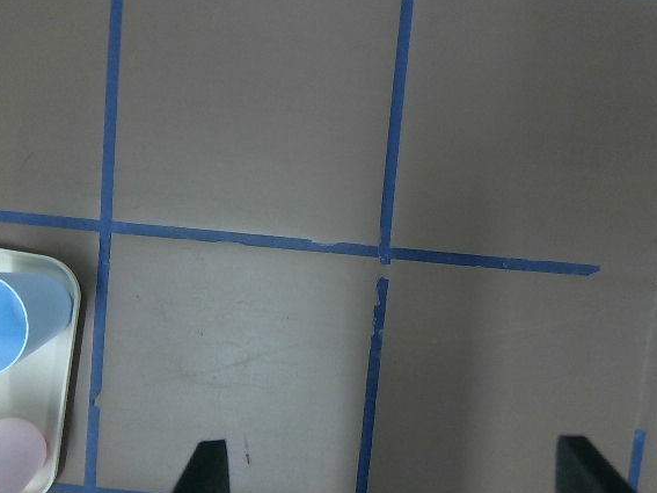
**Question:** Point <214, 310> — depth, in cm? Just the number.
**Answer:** 47.1

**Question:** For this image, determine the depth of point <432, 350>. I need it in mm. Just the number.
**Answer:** 466

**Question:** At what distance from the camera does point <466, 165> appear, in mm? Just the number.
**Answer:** 454

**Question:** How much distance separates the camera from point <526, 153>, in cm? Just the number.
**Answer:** 45.1

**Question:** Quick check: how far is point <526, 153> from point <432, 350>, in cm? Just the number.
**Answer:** 18.7

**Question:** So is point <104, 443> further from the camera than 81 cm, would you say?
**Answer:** No

